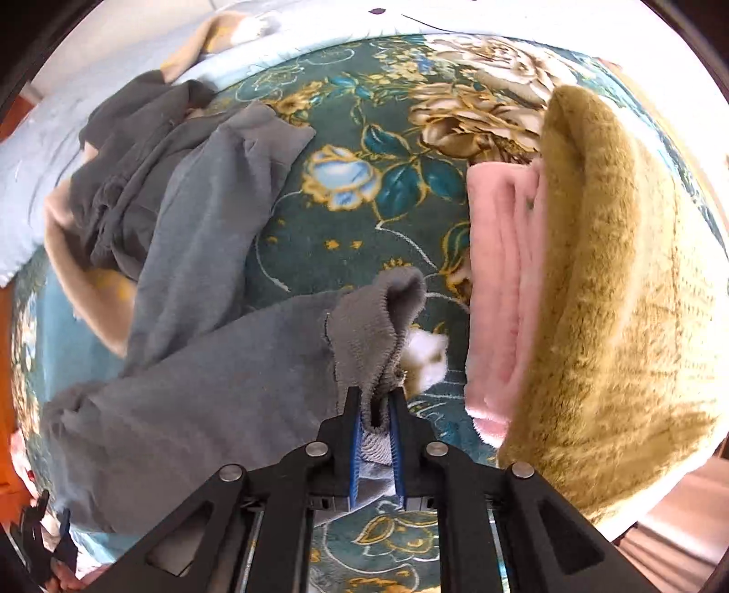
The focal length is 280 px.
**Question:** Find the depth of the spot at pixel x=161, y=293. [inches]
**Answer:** 7.7 inches

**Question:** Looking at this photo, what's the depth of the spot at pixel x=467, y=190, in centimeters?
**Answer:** 21.8 centimeters

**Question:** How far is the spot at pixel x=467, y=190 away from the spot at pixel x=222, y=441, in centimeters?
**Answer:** 29.2 centimeters

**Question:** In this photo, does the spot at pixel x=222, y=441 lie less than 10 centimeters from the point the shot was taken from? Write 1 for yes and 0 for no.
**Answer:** 0

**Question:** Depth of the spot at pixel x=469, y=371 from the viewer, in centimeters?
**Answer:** 17.4 centimeters

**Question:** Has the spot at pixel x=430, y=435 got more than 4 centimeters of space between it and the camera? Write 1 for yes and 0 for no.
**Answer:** 1

